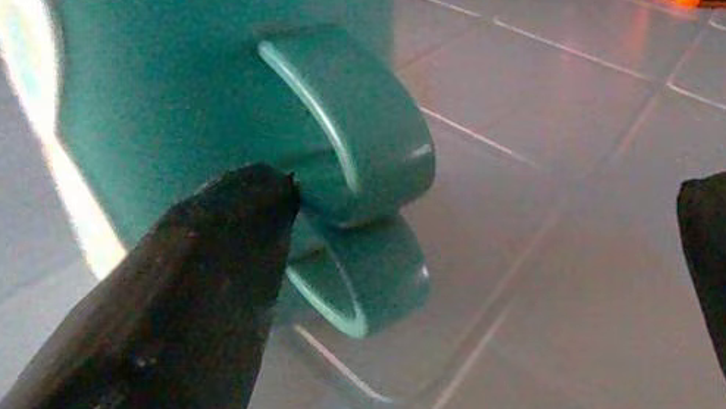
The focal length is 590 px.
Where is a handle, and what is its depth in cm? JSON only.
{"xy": [374, 124], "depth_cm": 9.1}
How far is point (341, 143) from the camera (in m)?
0.088
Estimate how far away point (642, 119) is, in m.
0.253
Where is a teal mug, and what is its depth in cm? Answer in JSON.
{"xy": [194, 28], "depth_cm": 9.3}
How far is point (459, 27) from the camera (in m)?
0.330
